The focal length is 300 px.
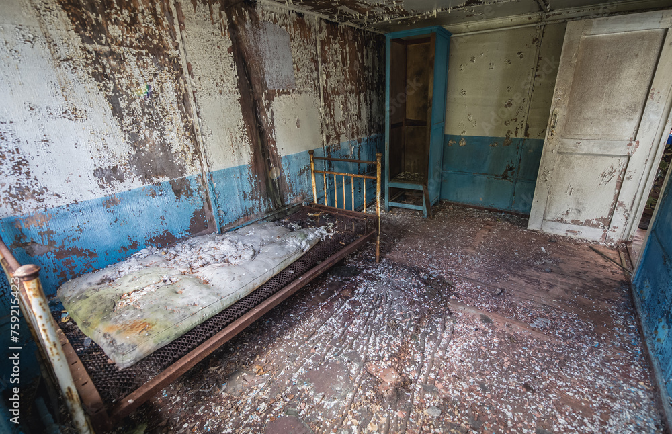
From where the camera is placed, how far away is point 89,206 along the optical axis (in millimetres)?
1971

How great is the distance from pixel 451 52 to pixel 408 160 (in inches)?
64.7

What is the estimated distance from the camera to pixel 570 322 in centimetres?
221

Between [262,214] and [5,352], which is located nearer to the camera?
[5,352]

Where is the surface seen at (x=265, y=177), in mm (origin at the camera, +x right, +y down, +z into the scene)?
(-710, -397, 3021)

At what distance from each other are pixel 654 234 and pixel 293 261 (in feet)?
9.20

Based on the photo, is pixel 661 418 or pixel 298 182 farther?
pixel 298 182

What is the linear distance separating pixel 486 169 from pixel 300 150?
277 cm

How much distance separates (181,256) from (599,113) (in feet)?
13.5

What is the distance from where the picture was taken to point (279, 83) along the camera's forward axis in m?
3.02

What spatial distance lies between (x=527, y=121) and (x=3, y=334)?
17.3 ft

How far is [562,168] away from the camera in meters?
3.34

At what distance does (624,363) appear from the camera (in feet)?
6.09

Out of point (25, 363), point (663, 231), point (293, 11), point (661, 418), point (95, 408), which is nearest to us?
point (95, 408)

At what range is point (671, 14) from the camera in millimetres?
2605

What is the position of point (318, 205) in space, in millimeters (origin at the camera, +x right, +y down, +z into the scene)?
(-190, -123, 3312)

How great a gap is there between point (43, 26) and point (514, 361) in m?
3.43

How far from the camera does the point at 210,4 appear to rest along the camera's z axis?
2.36 metres

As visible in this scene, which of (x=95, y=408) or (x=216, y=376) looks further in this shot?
(x=216, y=376)

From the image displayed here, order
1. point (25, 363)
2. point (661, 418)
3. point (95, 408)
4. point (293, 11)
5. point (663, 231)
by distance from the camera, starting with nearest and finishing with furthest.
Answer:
1. point (95, 408)
2. point (661, 418)
3. point (25, 363)
4. point (663, 231)
5. point (293, 11)

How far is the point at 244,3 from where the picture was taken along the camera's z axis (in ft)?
8.44

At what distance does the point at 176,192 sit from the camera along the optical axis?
2369 mm

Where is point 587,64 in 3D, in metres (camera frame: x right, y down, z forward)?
(2.52, -1.53, 2.99)
